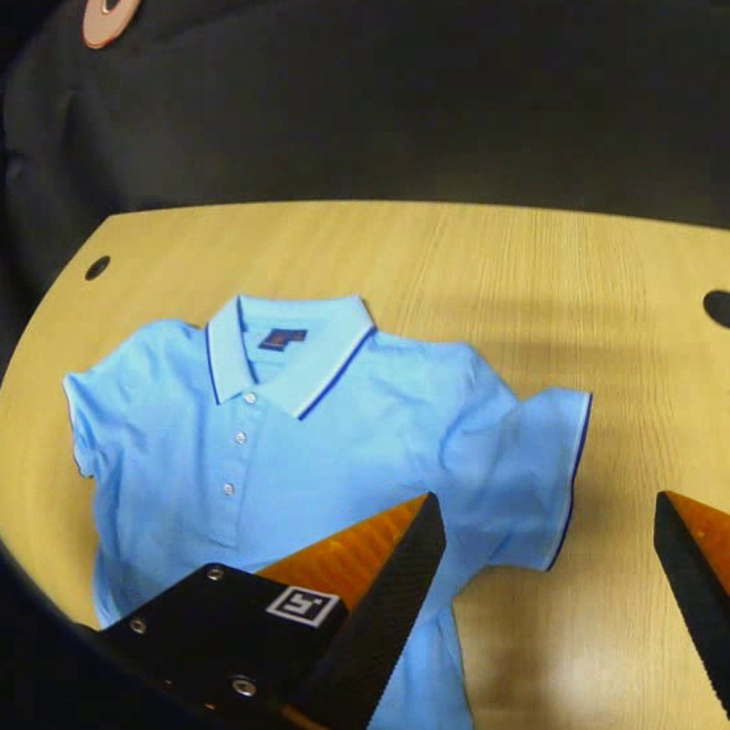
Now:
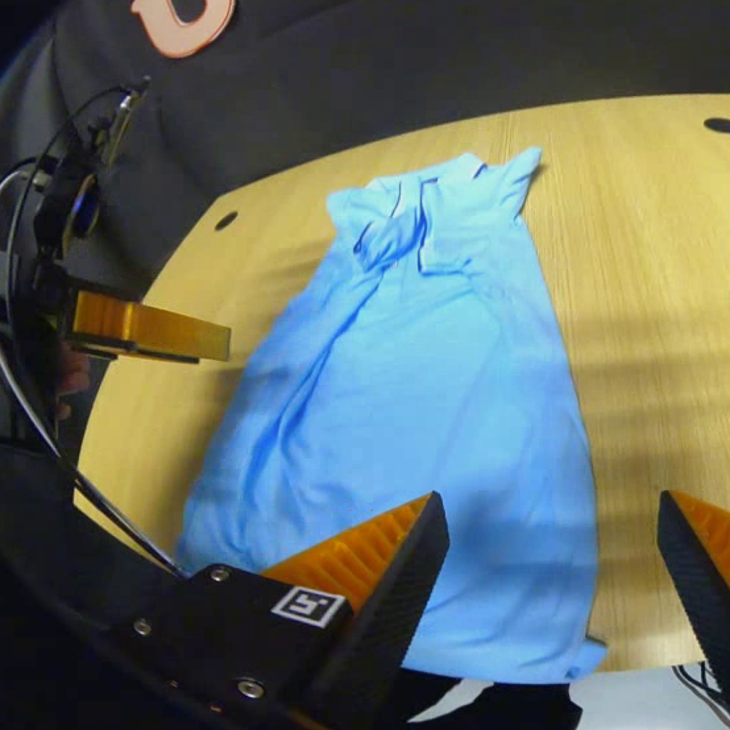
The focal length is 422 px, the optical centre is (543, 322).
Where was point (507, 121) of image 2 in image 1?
[438, 217]
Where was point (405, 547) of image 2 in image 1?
on the gripper
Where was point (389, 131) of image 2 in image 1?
[288, 192]
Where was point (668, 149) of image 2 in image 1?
[644, 354]
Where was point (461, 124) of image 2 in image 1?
[377, 206]
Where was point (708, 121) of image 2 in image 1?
[713, 293]
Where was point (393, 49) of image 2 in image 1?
[301, 85]
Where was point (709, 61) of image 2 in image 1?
out of view
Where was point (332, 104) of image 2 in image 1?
[224, 145]
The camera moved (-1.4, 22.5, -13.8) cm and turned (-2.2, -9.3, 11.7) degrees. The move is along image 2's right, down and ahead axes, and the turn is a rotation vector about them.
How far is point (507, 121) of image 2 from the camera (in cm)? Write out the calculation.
Match in image 1: (438, 217)
Lens distortion: too large to triangulate
Depth ≈ 57.1 cm
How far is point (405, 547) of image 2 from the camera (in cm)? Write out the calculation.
Match in image 1: it moves with the camera, so can't triangulate
Depth ≈ 10.1 cm
